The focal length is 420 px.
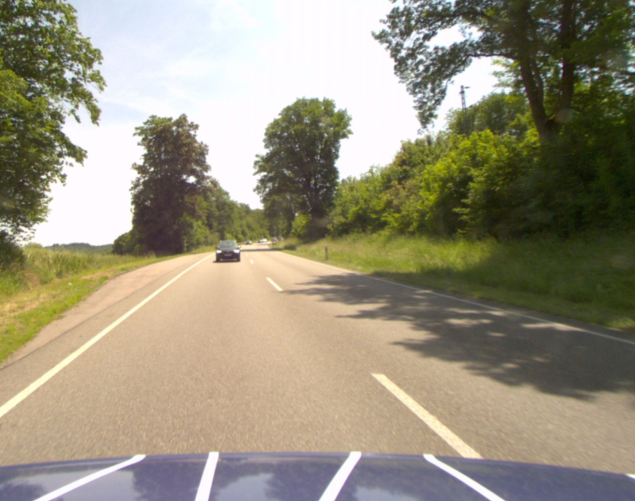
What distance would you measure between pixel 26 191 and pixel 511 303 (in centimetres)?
1760

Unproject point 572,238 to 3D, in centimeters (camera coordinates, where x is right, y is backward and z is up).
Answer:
(931, -1915, 50)

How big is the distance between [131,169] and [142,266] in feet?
139

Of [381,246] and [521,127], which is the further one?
[521,127]

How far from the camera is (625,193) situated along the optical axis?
17.0 m

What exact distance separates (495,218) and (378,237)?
12.6 m

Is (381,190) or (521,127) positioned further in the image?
(521,127)

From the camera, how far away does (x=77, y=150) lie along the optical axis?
56.6 ft

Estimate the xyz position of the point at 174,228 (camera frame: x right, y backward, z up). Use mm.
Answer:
(-20277, -55632, 3111)

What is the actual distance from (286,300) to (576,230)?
1304cm

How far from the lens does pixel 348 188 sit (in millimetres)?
55728

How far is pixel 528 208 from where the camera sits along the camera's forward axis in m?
21.7

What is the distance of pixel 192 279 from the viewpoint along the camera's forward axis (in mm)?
17009

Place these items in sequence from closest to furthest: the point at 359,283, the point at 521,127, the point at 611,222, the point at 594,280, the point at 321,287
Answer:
the point at 594,280
the point at 321,287
the point at 359,283
the point at 611,222
the point at 521,127

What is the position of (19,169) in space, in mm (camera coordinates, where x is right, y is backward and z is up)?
(-13566, -16379, 3714)

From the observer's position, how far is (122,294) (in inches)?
484

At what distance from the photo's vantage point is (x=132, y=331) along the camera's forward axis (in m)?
7.23

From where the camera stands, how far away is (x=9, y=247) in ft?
47.9

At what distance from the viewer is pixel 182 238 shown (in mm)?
55230

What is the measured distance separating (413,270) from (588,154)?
7798 mm

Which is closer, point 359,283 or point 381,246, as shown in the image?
point 359,283

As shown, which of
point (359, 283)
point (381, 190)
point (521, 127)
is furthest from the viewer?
point (521, 127)

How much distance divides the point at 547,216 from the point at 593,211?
2.51m
